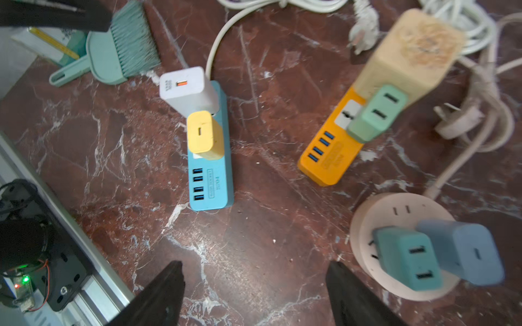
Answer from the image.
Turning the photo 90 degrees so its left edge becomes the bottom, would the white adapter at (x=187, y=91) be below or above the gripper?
below
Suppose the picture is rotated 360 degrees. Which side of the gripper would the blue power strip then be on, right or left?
left
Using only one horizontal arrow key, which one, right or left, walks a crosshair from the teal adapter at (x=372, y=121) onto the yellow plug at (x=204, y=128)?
left
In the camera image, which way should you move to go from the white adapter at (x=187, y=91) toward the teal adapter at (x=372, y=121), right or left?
right
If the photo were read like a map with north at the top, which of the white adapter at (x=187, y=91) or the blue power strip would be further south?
the blue power strip
